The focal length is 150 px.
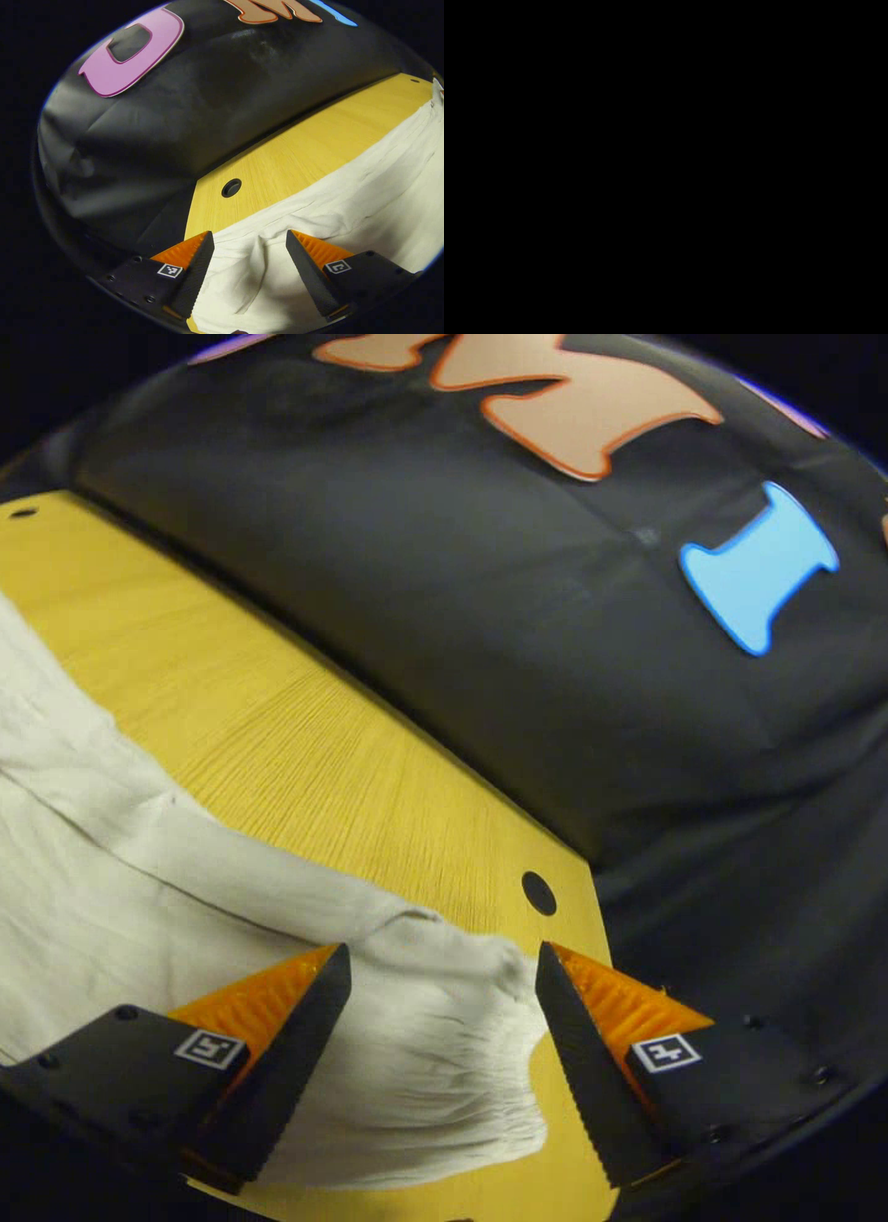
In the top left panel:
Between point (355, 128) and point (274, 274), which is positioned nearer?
point (274, 274)

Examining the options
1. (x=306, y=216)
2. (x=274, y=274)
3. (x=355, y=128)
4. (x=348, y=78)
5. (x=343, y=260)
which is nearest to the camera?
(x=343, y=260)

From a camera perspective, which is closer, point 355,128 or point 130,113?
point 355,128

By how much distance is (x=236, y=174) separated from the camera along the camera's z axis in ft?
1.105

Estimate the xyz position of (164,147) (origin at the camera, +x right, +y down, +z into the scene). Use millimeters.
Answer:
(-143, -53, 342)

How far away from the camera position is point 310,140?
0.821 ft

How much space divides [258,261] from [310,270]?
90 millimetres

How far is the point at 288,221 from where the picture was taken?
0.509 feet

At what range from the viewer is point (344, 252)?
0.064m

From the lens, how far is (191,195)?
0.456 m

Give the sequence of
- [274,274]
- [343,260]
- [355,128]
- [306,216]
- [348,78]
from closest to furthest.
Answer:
[343,260] → [274,274] → [306,216] → [355,128] → [348,78]

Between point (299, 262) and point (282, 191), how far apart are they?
0.134 metres

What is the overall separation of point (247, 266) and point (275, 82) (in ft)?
1.253

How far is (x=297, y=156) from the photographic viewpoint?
0.791 feet

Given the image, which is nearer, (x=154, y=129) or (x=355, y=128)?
(x=355, y=128)

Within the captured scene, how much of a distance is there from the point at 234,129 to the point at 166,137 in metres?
0.162

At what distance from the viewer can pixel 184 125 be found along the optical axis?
313 mm

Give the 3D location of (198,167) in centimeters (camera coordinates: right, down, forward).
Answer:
(-6.6, 0.1, 40.3)

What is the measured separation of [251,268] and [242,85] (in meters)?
0.357

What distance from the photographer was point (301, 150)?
0.245 meters

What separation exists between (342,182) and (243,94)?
0.269 meters

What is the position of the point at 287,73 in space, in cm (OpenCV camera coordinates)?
(13.4, -24.3, 24.8)

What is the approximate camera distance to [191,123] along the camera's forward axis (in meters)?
0.313
